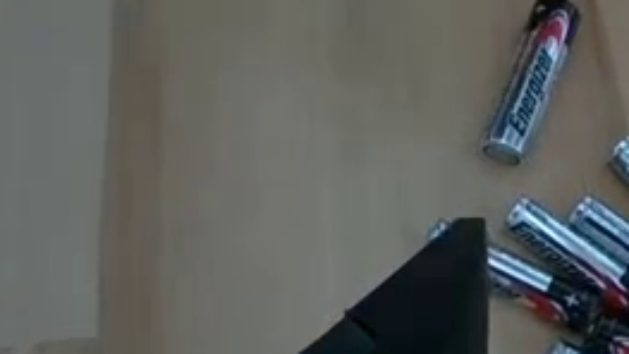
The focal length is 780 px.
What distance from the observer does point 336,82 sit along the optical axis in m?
0.216

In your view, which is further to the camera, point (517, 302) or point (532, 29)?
point (532, 29)

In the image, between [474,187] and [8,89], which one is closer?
[474,187]

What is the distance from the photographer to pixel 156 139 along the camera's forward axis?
21.5 centimetres

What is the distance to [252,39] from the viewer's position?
22.4 centimetres

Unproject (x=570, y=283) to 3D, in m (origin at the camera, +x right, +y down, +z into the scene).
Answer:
(0.061, 0.026, 0.181)

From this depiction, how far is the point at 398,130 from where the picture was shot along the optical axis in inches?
8.24

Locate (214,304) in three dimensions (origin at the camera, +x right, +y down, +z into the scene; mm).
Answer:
(-22, 30, 198)

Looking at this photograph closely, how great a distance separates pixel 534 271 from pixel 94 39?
0.442 feet

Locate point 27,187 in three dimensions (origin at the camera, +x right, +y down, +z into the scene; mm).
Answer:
(-69, 2, 214)

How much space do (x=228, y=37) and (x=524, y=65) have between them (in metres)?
0.083

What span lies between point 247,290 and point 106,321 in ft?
0.106

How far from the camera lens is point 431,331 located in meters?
0.073

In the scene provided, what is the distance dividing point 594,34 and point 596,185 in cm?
4.7

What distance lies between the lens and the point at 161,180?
0.211 metres

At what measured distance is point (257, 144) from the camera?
0.212 meters

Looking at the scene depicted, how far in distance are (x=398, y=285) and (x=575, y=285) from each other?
11.1cm

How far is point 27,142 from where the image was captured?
0.718 ft

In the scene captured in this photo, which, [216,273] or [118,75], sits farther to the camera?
[118,75]

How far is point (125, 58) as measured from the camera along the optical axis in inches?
8.89

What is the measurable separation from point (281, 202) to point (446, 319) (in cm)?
13.2
